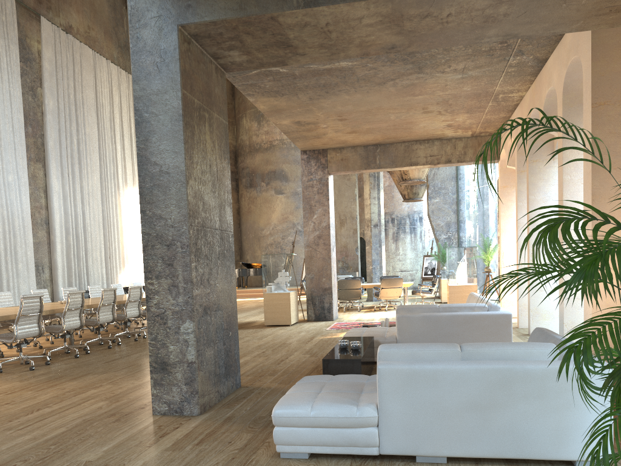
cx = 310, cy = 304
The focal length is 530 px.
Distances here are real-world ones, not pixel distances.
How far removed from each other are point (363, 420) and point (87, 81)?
17.7 meters

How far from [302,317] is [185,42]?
9.13 metres

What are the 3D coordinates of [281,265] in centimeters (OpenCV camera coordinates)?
(-237, -327, 4394)

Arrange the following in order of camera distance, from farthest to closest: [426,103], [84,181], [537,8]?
[84,181] > [426,103] > [537,8]

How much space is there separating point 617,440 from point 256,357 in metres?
5.91

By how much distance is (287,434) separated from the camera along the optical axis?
345 centimetres

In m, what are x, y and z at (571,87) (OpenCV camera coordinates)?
(3.13, -2.60, 6.39)

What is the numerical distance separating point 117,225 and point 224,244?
586 inches

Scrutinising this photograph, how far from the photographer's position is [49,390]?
5878 mm

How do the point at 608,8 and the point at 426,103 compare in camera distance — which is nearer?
the point at 608,8

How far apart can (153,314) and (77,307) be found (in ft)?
14.4

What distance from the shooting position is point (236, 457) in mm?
3538

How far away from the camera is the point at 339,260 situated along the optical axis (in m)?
19.0

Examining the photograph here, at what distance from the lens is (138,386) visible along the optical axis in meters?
5.92

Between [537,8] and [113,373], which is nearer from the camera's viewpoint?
[537,8]

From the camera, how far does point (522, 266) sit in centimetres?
948

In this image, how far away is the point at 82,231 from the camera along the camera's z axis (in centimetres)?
1688

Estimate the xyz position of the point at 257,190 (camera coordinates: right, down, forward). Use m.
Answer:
(-2.61, -5.62, 26.20)

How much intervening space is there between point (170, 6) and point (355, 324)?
7.56 metres

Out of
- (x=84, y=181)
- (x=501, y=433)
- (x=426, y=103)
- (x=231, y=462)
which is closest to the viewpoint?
(x=501, y=433)

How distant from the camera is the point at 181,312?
456 cm

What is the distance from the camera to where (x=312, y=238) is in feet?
39.6

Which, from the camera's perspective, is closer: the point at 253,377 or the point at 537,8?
the point at 537,8
